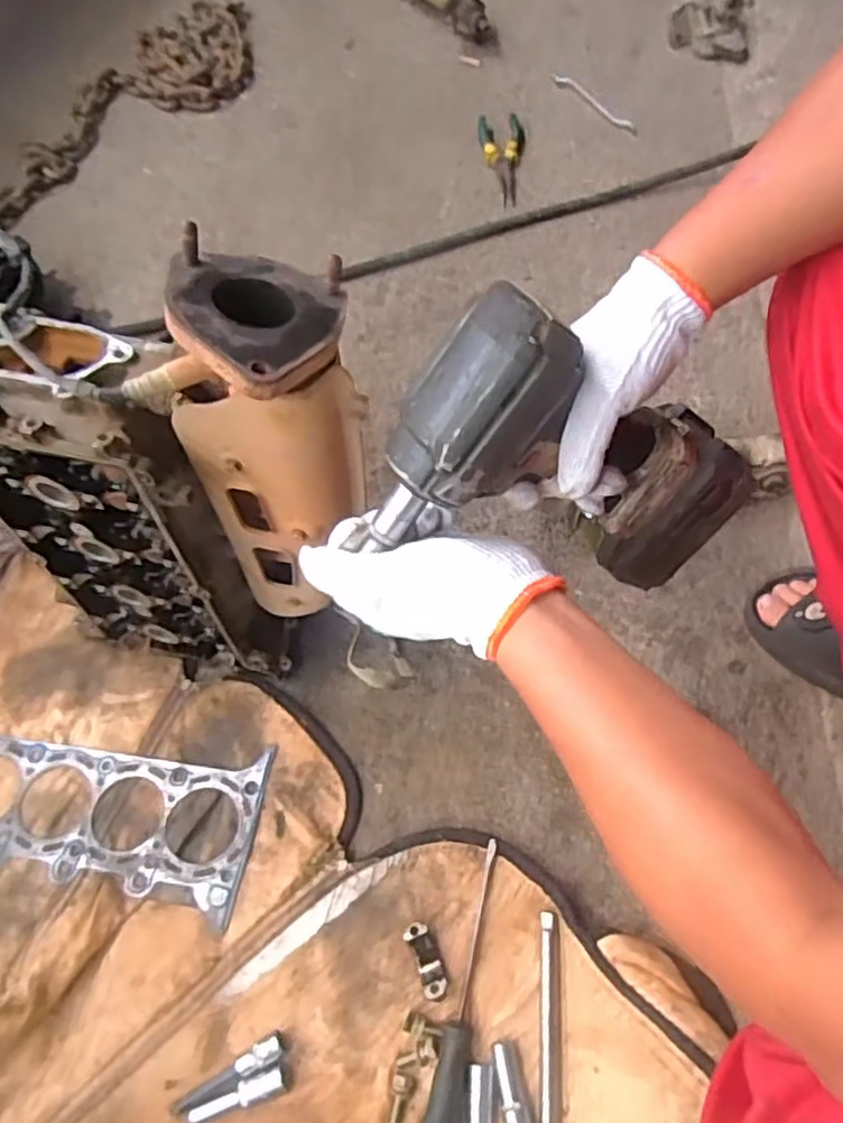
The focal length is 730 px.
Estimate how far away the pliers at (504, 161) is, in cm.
112.4
